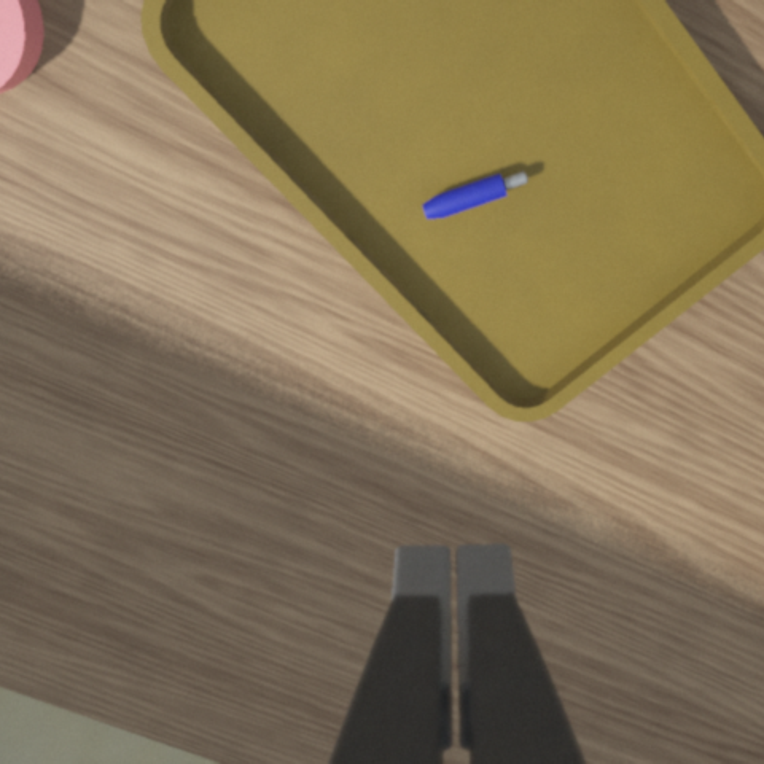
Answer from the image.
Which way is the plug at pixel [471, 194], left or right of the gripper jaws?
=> For the plug at pixel [471, 194], it's right.
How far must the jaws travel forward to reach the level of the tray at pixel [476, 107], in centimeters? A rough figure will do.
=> 30 cm.
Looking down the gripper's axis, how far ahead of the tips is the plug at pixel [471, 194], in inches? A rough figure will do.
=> I'd say 11 in.
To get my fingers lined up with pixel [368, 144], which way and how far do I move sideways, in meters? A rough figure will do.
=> Best guess: 0.04 m left.
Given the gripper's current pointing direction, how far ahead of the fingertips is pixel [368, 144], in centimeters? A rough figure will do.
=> 30 cm along the approach axis.
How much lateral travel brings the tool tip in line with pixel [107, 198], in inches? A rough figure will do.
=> 6 in left.
